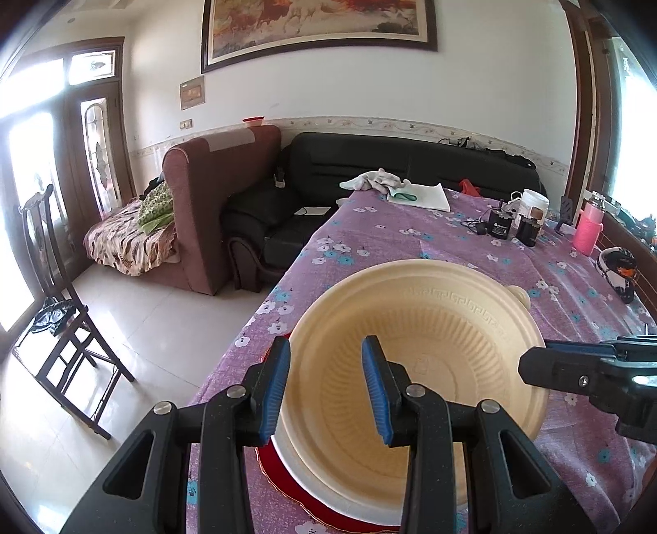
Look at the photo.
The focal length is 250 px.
> What's the camera's distance to the surface at 414,385, in millimetres?
79 millimetres
> What's the camera's distance to the surface at 442,151, in millimetres?
1371 millimetres
> What's the camera's distance to the surface at 161,268, in millimetres?
1419 millimetres
> What's the camera's distance to the surface at 437,262, in millimetres?
158 millimetres
> What's the camera's distance to the surface at 318,459, in millimetres?
90 millimetres
> What's the camera's distance to the surface at 382,389, in millimetres?
81 millimetres
> Depth estimate for the surface at 389,482, please. In millimetres, please.
85 millimetres
> How long would a straight line from the surface at 382,389 to the surface at 437,262 be, in millimetres?
106 millimetres
